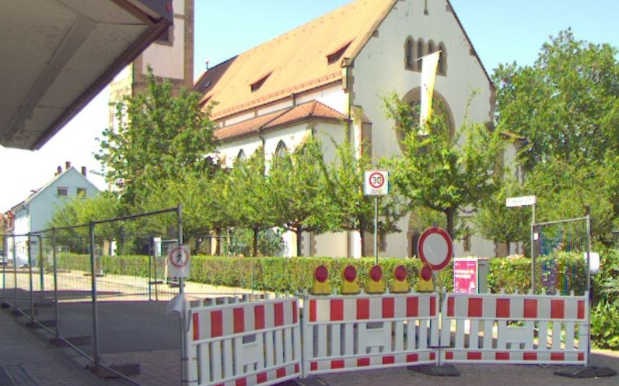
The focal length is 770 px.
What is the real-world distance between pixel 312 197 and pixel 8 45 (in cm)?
1537

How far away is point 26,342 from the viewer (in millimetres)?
11679

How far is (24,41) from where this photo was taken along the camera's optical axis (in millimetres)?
6711

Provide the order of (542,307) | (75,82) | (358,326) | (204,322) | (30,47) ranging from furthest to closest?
(358,326) > (542,307) > (75,82) > (204,322) > (30,47)

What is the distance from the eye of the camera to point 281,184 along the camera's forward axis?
70.6ft

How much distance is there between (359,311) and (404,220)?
38419 millimetres

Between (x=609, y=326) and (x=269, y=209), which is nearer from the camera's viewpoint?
(x=609, y=326)

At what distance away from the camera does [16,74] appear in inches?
312

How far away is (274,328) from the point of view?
862cm

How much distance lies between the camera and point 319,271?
70.0 ft

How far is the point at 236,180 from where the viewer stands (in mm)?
29749

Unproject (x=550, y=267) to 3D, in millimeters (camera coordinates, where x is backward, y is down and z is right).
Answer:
(-14468, 1354, 4510)

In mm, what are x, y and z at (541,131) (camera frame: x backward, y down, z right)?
(-64087, -4794, 18990)

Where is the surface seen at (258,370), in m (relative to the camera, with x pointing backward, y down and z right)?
(-8.20, 1.86, -0.56)

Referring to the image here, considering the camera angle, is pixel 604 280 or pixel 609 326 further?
pixel 604 280

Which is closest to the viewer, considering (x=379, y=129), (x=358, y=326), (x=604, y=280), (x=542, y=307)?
(x=542, y=307)

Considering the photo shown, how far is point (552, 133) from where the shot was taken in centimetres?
6358

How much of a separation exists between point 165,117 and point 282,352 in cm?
3783

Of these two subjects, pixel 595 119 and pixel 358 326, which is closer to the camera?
pixel 358 326

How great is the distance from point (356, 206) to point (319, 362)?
11682mm

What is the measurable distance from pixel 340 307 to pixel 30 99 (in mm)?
4410

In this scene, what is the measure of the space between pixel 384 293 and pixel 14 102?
5.14 meters

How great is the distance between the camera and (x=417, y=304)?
10.0m
